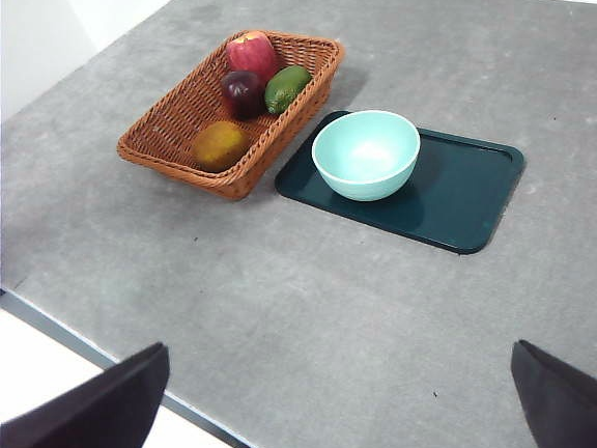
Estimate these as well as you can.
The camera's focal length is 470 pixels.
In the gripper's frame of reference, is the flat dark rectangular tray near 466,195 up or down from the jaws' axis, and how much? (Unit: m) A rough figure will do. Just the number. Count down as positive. 0.07
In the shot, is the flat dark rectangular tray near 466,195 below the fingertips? no
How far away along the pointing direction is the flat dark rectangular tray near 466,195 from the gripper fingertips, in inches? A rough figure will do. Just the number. 16
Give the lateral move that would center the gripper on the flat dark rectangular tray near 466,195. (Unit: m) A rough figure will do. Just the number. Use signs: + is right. 0.14
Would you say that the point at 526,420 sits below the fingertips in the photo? yes
